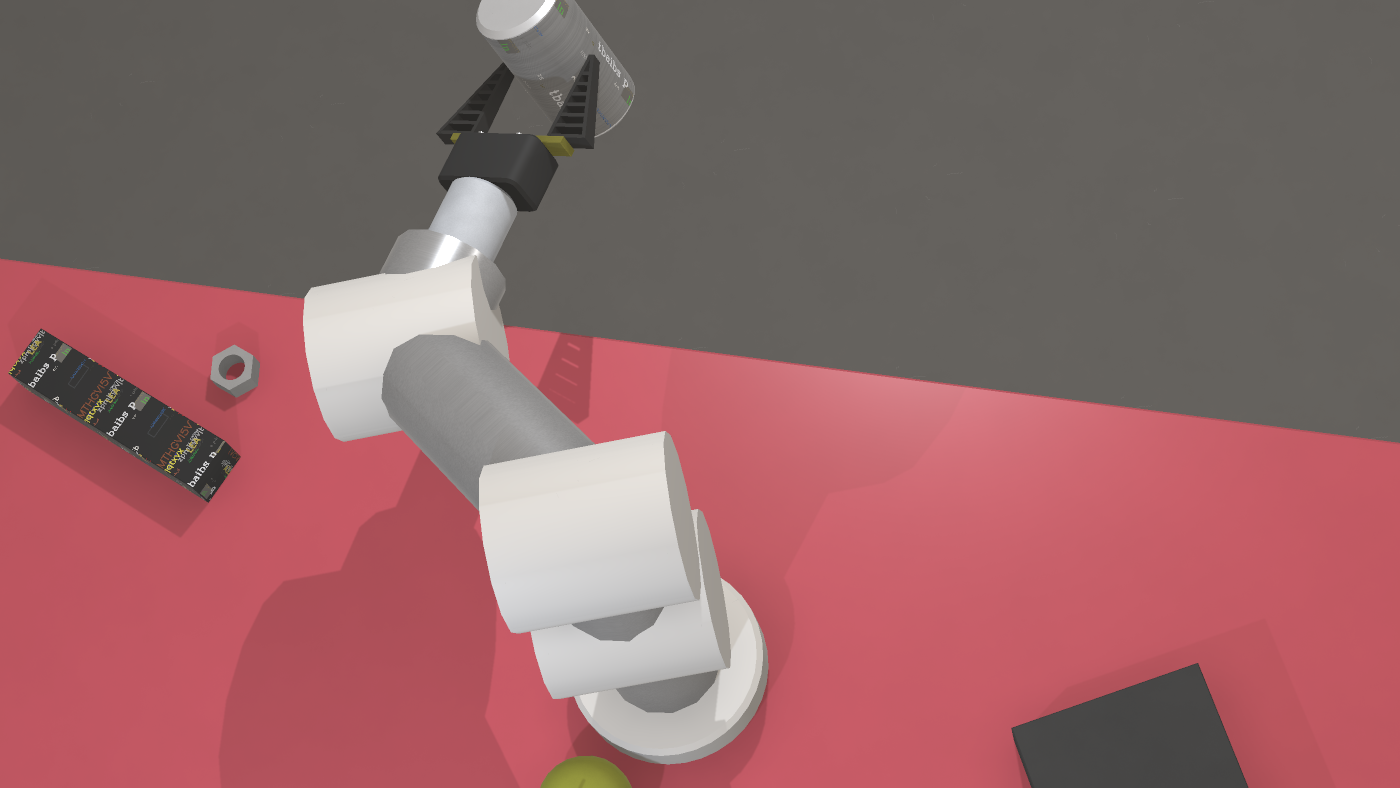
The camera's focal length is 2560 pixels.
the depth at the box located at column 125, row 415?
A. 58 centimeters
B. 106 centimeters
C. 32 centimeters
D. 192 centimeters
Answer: D. 192 centimeters
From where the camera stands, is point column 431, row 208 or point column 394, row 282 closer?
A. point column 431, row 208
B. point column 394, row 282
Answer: B. point column 394, row 282
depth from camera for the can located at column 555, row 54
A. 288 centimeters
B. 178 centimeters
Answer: B. 178 centimeters
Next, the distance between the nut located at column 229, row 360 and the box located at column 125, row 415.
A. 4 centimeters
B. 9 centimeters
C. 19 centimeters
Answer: B. 9 centimeters
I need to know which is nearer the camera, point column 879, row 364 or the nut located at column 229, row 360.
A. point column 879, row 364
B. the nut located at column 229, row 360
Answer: B. the nut located at column 229, row 360
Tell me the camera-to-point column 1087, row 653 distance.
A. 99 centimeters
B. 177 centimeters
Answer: B. 177 centimeters
